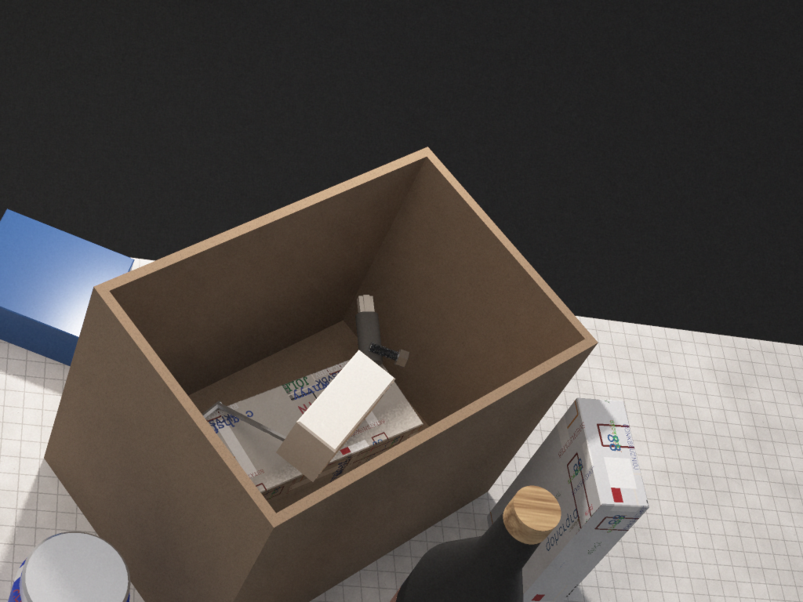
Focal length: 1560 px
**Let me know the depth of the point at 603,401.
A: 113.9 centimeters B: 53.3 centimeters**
A

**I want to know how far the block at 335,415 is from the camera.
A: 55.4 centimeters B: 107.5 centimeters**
B

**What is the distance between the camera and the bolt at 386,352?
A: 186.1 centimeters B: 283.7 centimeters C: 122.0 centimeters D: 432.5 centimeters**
C

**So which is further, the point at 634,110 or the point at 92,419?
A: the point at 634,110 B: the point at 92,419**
A

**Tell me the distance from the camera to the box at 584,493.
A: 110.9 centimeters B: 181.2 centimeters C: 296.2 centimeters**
A

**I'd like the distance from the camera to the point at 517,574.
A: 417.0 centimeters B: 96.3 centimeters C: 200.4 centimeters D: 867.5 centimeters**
B

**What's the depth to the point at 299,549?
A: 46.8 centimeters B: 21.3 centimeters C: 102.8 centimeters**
C

